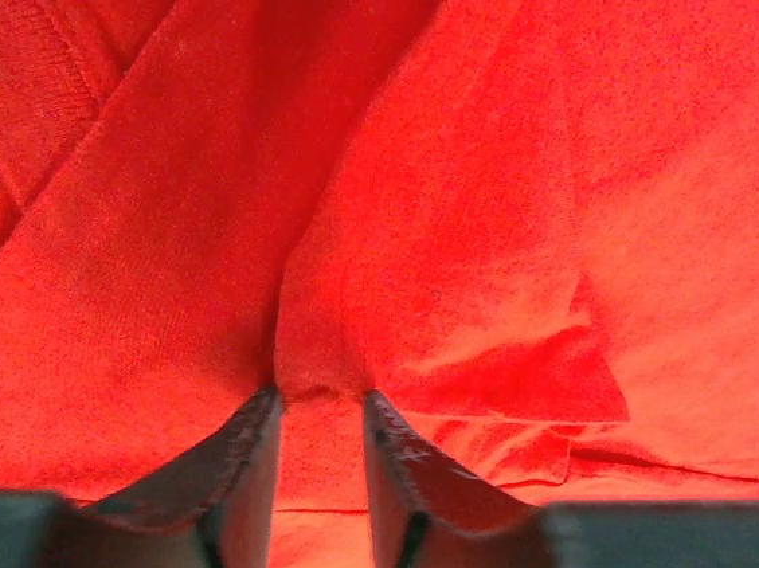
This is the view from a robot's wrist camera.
Input: Give the lateral move that would center the gripper on the red cloth at pixel (562, 203).
Output: Measured sideways from the fingers, the position of the red cloth at pixel (562, 203) is 5.6 cm to the right.
Input: Would the gripper still be short of the red cloth at pixel (562, 203) after advancing 4 cm in the direction it points?
Output: Nope
